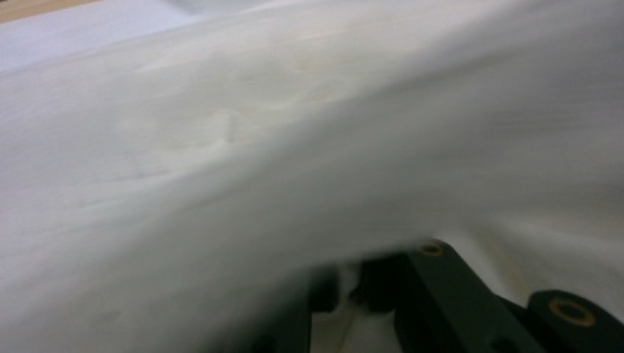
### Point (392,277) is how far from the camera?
That's 7.7 cm.

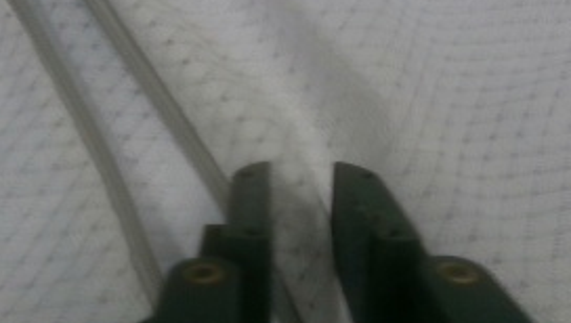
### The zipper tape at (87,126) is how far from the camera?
That's 9.5 cm.

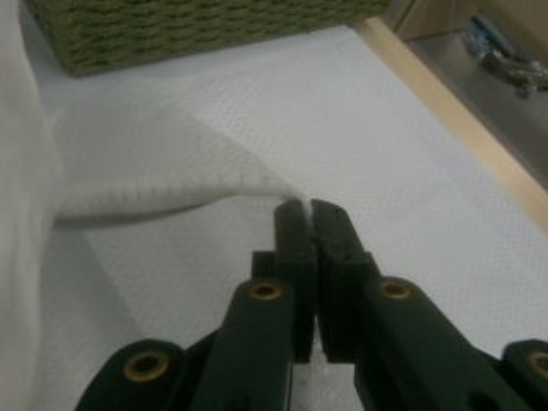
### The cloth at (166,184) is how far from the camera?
That's 22.5 cm.

